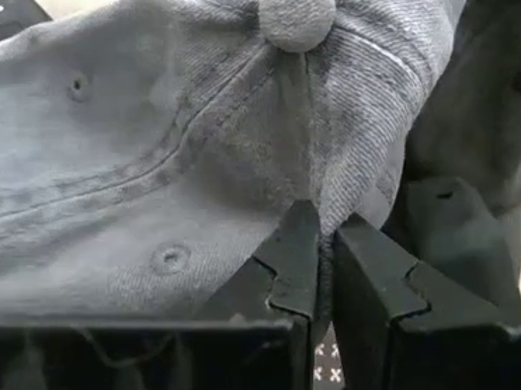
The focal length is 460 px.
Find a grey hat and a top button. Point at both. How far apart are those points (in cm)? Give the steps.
Grey hat: pixel (69, 183), depth ≈ 12.9 cm
Top button: pixel (297, 7), depth ≈ 10.8 cm
Difference across the image ≈ 7.7 cm
Depth difference = 12.9 - 10.8 = 2.1 cm
Distance = √(difference across the image² + depth difference²) = √(7.7² + 2.1²) = 8.0 cm
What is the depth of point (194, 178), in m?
0.125
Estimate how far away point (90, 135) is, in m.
0.136
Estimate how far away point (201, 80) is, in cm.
12.4
